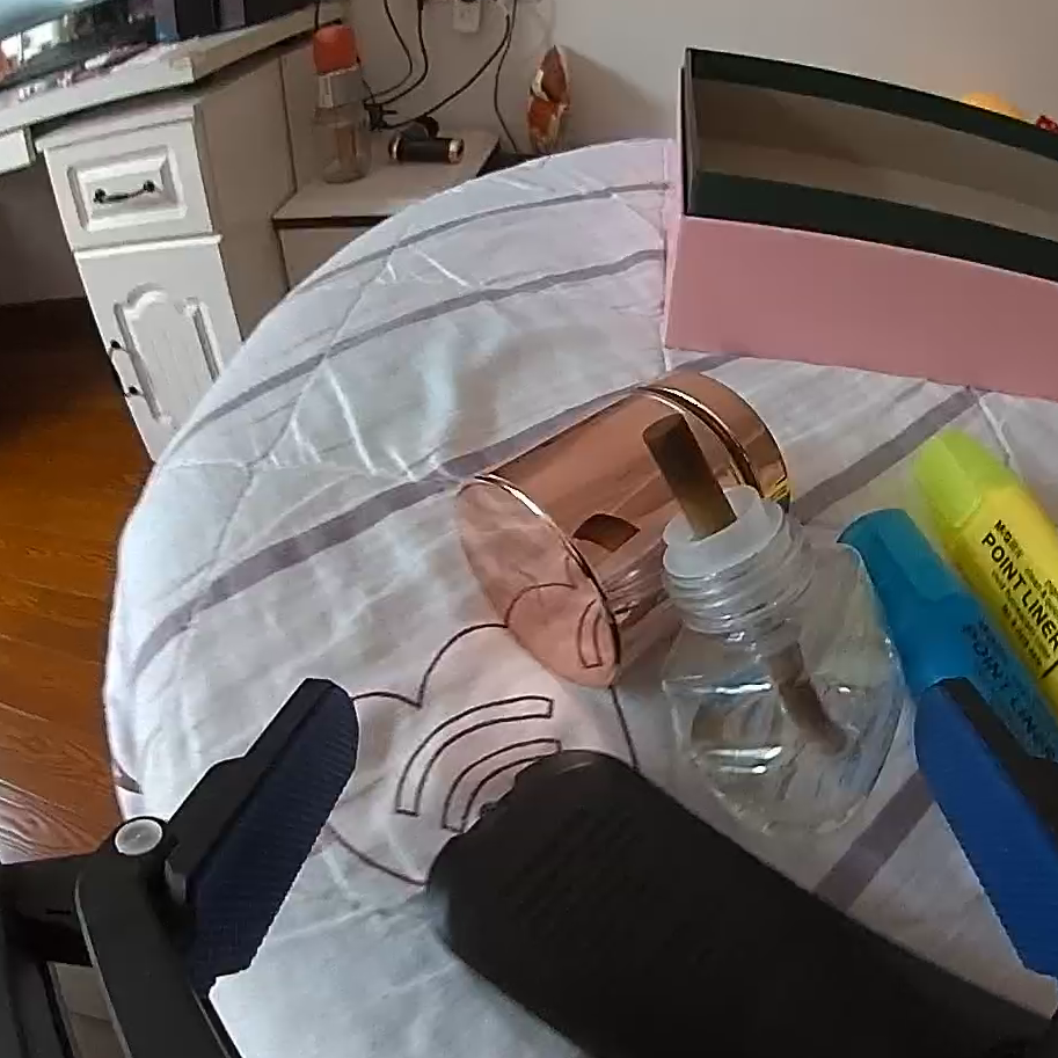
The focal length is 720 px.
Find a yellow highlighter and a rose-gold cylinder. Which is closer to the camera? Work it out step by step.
Yellow highlighter: pixel (991, 529), depth ≈ 15.2 cm
Rose-gold cylinder: pixel (560, 533), depth ≈ 11.4 cm
Compare the depths: 11.4 < 15.2
Closer: rose-gold cylinder
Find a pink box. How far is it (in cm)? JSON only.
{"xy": [849, 220], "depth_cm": 19.2}
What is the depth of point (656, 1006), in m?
0.082
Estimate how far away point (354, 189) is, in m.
0.995
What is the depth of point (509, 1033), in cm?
8.5
